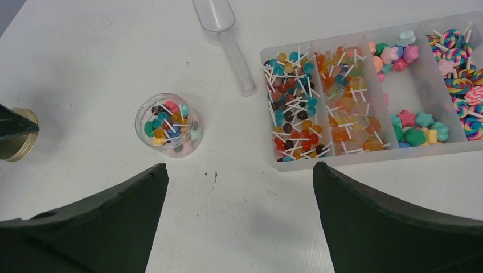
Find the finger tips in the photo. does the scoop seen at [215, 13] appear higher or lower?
In the photo, the scoop seen at [215, 13] appears higher than the finger tips.
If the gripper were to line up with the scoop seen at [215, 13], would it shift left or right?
Relative to the end effector, the scoop seen at [215, 13] falls on the left.
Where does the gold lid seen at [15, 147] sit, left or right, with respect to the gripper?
To bring the tool in line with the gold lid seen at [15, 147], nudge it left.
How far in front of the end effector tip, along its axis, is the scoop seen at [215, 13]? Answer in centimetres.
The approach depth from the fingertips to the scoop seen at [215, 13] is about 40.0 cm.
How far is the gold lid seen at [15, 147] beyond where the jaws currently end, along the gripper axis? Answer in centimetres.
In the pointing direction, the distance still to close between the jaws and the gold lid seen at [15, 147] is 13.4 cm.
